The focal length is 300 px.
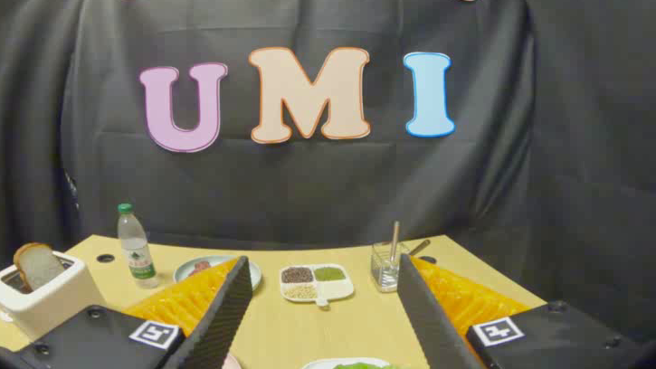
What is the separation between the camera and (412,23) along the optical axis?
844mm

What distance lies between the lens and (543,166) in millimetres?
889

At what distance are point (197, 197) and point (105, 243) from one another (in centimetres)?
39.7

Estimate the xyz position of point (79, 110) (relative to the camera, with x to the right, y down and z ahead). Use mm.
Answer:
(-917, -261, 769)

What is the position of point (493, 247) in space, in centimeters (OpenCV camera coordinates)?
(63.3, 30.3, 100.6)

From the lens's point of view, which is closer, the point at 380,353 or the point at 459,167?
the point at 380,353

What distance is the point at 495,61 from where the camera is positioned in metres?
0.867

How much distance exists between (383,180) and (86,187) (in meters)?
1.065

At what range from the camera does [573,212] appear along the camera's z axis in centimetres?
76.1

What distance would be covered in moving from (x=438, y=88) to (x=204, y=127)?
0.794 meters

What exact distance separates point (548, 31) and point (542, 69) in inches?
7.28

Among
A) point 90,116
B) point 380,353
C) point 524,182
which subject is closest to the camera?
point 380,353

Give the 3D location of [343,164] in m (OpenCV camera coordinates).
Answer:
(0.049, -0.074, 0.944)

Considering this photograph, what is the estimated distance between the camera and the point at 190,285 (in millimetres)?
113

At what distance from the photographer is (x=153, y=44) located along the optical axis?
2.594 ft

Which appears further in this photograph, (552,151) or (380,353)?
(552,151)

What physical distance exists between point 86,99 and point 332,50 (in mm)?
927

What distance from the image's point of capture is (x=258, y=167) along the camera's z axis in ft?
3.044

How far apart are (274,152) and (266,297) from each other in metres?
0.508

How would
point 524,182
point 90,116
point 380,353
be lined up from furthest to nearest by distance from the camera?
1. point 524,182
2. point 90,116
3. point 380,353

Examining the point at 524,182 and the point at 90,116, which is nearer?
the point at 90,116

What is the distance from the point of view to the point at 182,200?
0.926 m

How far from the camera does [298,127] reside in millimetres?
900
